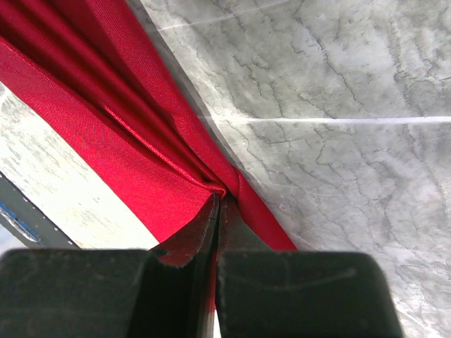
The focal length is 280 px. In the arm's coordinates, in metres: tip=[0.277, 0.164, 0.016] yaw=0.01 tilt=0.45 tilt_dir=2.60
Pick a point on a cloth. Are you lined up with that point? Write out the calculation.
Cloth: at (80, 60)
Going straight down, the gripper lands at: (225, 195)
Offset right in the image ≈ -0.066 m
Offset up in the image ≈ 0.069 m
Image right, in the arm's axes = (cos(yaw), sin(yaw)) = (cos(0.01), sin(0.01)) = (1.000, 0.010)
Image up, in the arm's axes = (-sin(yaw), cos(yaw)) = (-0.010, 1.000)
Move = offset right × image right + offset up × image up = -0.066 × (1.000, 0.010) + 0.069 × (-0.010, 1.000) = (-0.067, 0.068) m
New position = tip + move = (0.277, 0.164) + (-0.067, 0.068) = (0.210, 0.232) m
Distance to move = √((-0.067)² + 0.068²) = 0.095 m
Lined up (within 0.02 m)? 0.095 ≥ 0.02, so no
